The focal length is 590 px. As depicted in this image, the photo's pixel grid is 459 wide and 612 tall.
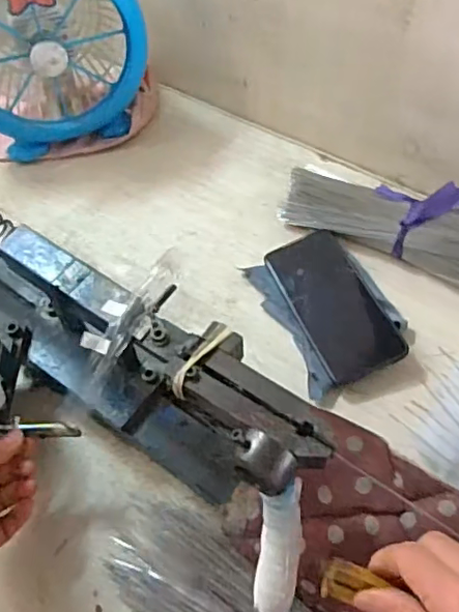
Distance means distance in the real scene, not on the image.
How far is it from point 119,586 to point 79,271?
0.25 metres

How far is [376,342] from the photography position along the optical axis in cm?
56.7

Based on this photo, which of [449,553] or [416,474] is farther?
[416,474]

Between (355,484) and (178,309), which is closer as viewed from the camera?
(355,484)

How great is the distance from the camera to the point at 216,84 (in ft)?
2.40

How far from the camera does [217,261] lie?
633 mm

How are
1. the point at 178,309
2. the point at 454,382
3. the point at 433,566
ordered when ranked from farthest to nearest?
1. the point at 178,309
2. the point at 454,382
3. the point at 433,566

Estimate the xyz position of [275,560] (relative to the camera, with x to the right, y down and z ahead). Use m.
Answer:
(0.029, 0.163, 0.397)

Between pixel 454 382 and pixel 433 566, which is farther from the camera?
pixel 454 382

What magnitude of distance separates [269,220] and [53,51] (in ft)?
1.00

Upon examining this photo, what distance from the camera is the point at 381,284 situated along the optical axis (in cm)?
61.4

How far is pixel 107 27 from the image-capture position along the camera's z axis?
73.2cm

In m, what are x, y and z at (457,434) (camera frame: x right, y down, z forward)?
(0.185, 0.101, 0.494)

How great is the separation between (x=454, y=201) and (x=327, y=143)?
0.18 meters

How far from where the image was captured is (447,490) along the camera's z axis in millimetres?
445

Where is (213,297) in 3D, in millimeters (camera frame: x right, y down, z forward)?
(-17, -12, 612)

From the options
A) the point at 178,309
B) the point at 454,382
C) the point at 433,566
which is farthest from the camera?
the point at 178,309

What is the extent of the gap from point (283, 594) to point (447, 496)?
0.454 feet

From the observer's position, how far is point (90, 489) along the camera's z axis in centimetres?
51.5

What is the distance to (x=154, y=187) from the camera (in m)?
0.70

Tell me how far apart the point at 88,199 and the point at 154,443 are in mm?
333

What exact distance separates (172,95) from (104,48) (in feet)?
0.35

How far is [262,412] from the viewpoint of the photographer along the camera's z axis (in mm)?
374
